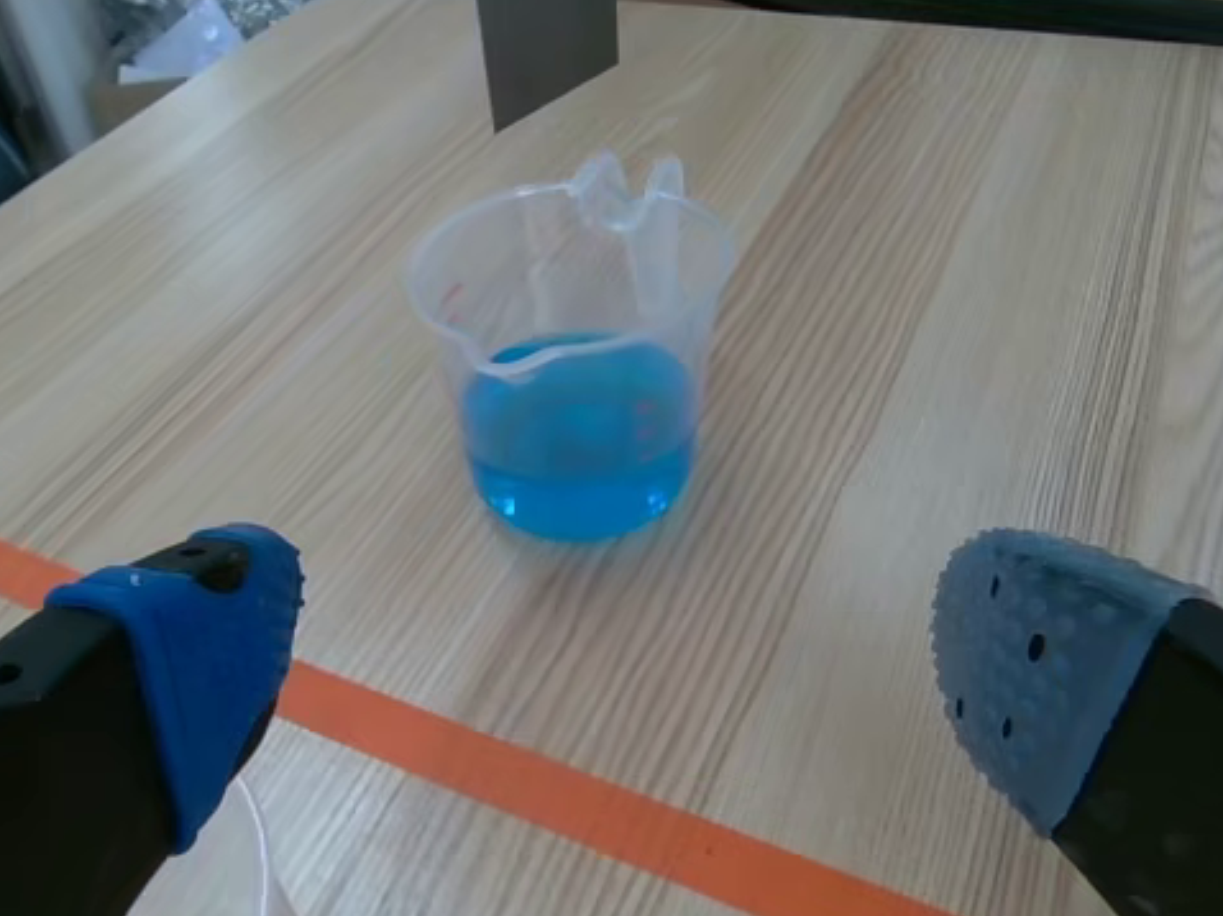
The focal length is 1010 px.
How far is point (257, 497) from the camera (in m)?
0.36
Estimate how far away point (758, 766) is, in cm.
27.2
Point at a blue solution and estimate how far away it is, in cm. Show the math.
Pixel: (579, 446)
Edges: (471, 470), (694, 425)
Span in the image = sqrt((694 - 471)**2 + (470 - 425)**2) = 227 px
Physical span ~ 7.1 cm
Depth = focal length * physical span / span in the image = 1010 * 7.1 / 227 = 31.6 cm
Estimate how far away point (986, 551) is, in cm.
11.4
